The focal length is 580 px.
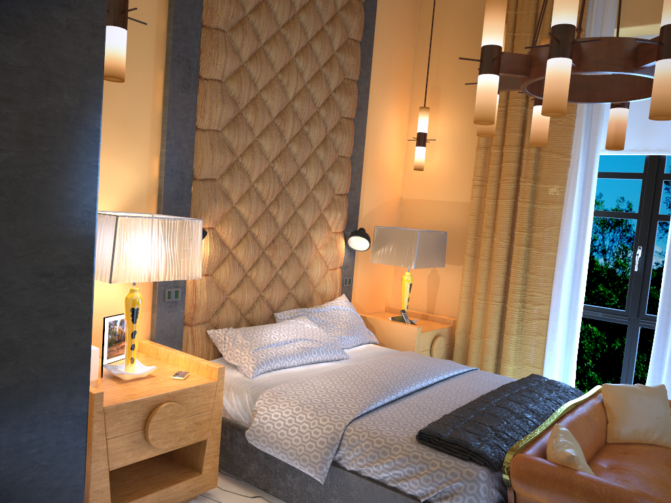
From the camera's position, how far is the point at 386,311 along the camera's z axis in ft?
17.6

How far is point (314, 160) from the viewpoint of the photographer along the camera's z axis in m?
4.20

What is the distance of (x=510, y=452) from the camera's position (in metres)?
2.38

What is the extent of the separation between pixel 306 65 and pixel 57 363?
2926 millimetres

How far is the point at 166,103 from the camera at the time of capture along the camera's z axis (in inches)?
128

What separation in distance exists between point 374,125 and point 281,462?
2980mm

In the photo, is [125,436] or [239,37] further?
[239,37]

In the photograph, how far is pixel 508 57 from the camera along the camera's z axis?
8.05ft

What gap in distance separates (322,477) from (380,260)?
2.26 meters

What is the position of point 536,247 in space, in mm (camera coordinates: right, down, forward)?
(1537, -121, 4431)

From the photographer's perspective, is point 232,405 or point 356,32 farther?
point 356,32

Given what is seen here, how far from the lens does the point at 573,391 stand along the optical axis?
344 cm

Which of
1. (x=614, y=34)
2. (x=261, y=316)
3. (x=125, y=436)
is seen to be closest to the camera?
(x=125, y=436)

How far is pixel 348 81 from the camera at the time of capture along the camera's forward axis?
441cm

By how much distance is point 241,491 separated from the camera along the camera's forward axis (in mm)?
3075

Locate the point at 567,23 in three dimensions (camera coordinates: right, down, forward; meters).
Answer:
(0.84, -0.87, 2.10)

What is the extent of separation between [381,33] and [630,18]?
185 cm

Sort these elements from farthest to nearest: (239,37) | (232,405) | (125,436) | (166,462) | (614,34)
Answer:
(614,34), (239,37), (232,405), (166,462), (125,436)

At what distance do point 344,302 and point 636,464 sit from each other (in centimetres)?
225

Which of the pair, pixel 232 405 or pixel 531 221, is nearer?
pixel 232 405

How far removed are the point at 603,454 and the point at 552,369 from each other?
141 centimetres

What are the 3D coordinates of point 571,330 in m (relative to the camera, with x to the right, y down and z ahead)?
(1.77, 0.50, 4.36)

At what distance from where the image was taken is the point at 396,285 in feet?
17.7
